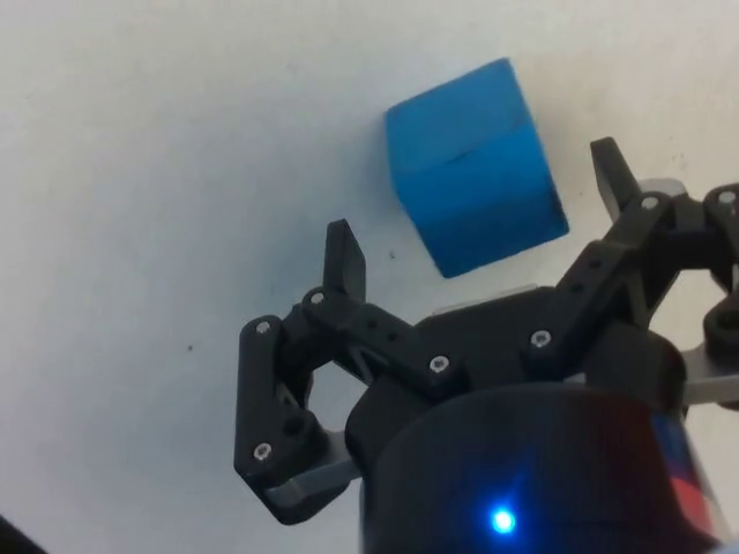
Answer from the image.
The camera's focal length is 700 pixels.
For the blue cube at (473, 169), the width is 4.8 centimeters.
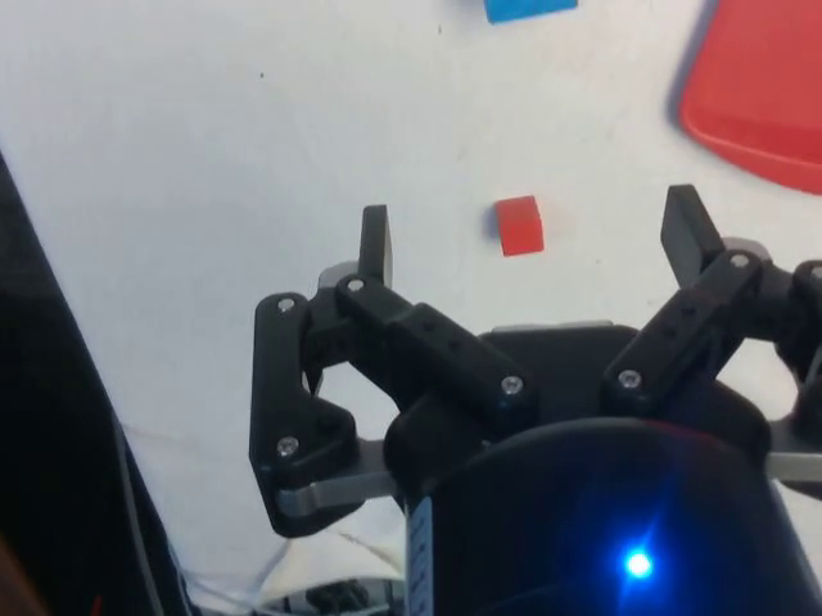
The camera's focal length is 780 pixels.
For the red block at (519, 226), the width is 2.9 centimeters.
